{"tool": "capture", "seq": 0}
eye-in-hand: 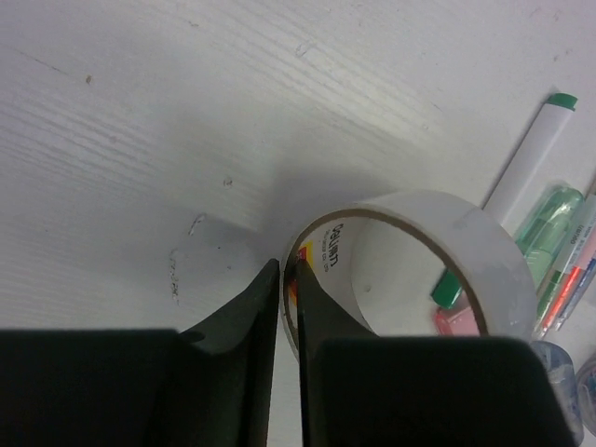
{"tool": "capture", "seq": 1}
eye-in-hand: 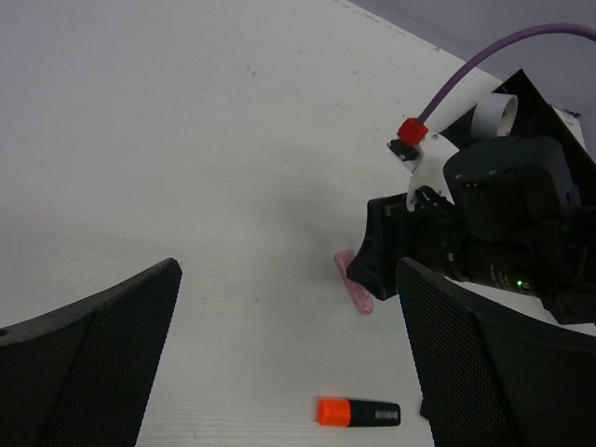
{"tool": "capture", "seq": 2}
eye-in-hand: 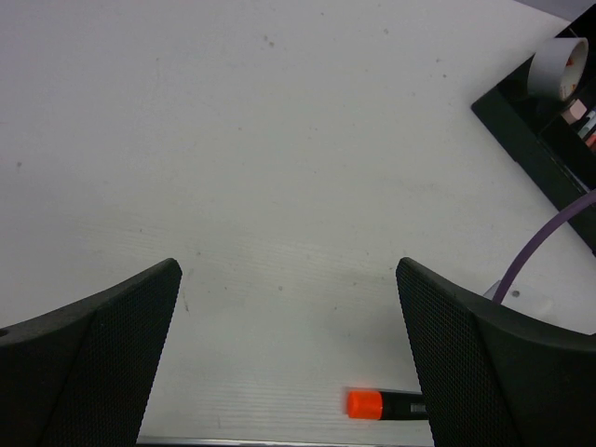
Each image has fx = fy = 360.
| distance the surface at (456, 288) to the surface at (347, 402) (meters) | 0.31 |
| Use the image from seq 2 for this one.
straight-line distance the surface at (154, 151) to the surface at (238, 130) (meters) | 0.10 |
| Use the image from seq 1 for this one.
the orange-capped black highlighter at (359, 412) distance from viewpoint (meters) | 0.39 |
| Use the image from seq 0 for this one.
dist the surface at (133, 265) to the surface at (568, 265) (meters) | 0.24 |
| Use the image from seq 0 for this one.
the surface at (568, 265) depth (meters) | 0.22 |
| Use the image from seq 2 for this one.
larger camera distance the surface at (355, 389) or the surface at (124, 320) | surface at (355, 389) |
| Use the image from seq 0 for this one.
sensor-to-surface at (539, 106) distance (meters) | 0.18 |
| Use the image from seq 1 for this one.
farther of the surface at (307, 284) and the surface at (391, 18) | surface at (391, 18) |
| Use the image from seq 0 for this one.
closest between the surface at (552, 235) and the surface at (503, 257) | surface at (503, 257) |
